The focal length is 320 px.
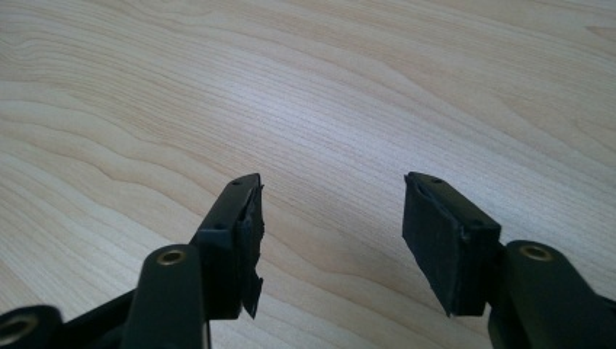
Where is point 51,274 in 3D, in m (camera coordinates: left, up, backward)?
(0.136, -0.053, -0.167)

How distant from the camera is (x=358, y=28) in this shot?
0.189m

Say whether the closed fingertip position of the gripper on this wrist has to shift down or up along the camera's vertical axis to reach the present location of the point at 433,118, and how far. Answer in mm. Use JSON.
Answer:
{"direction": "up", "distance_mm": 35}

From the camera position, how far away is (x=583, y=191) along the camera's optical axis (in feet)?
0.452

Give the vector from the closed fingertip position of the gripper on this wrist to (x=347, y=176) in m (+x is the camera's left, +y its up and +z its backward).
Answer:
(-0.011, 0.005, -0.046)

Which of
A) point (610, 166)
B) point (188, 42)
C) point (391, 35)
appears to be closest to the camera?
point (610, 166)

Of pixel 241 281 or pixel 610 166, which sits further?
pixel 610 166

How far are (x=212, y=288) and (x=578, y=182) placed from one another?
0.522 ft

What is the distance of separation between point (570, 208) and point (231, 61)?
0.192 m

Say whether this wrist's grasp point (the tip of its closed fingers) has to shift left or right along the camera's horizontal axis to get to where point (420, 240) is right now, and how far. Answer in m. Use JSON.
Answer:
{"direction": "right", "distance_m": 0.024}

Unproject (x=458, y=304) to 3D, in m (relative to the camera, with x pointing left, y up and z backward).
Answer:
(-0.036, -0.031, -0.074)

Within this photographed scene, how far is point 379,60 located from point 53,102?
0.218 m

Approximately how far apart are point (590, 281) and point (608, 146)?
6.2 cm

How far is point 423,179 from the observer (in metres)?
0.097

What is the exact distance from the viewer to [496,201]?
0.143 metres

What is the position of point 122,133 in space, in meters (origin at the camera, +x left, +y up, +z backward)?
(0.113, 0.025, -0.193)

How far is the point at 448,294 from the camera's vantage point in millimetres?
77

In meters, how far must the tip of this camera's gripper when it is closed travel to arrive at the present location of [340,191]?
0.044

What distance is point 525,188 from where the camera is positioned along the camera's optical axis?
5.61 inches

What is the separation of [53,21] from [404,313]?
0.321 metres

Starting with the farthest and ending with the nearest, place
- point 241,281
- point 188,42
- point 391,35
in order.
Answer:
point 188,42
point 391,35
point 241,281

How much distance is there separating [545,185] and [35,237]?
26.5 cm

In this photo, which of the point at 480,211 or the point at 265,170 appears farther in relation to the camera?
the point at 265,170

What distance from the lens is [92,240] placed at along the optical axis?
0.170 meters

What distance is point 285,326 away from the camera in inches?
5.45

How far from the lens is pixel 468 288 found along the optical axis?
7.2cm
